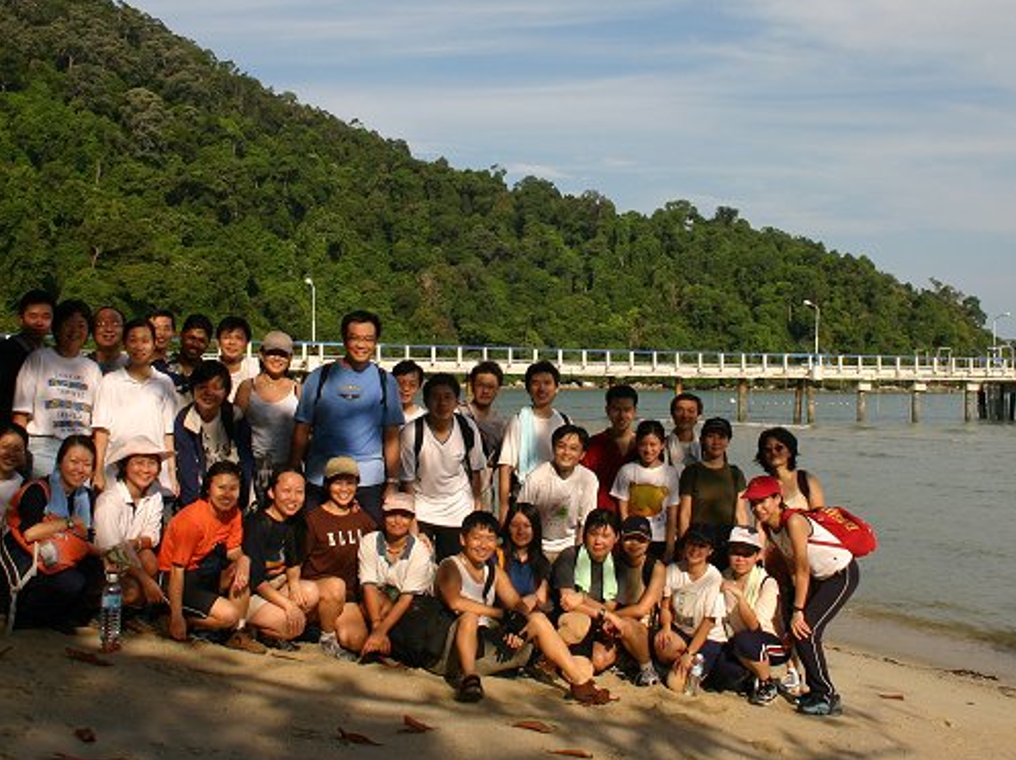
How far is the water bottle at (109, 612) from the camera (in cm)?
586.3
